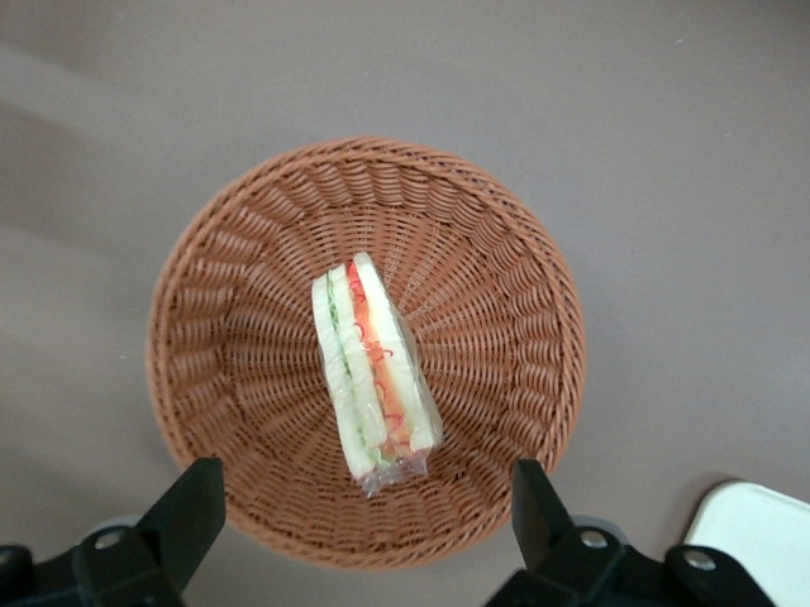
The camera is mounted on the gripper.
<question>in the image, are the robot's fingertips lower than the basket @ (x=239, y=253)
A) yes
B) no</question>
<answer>A) yes</answer>
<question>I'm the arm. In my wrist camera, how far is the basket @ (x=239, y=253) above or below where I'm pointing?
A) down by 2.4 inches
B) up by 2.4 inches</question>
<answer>B) up by 2.4 inches</answer>
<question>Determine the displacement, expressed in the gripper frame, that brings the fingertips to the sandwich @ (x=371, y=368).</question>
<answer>left by 0.3 inches, then up by 0.0 inches, then forward by 4.5 inches</answer>
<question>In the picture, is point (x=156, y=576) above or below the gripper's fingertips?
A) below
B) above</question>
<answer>A) below</answer>
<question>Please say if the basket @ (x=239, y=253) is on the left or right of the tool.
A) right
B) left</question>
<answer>B) left</answer>
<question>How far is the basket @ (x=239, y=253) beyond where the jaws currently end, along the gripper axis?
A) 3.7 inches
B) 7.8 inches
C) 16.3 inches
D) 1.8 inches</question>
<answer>B) 7.8 inches</answer>
